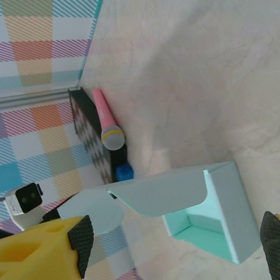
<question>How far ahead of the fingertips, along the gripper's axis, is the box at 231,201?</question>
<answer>Roughly 124 millimeters.</answer>
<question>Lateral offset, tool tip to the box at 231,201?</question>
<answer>60 millimeters to the right.</answer>
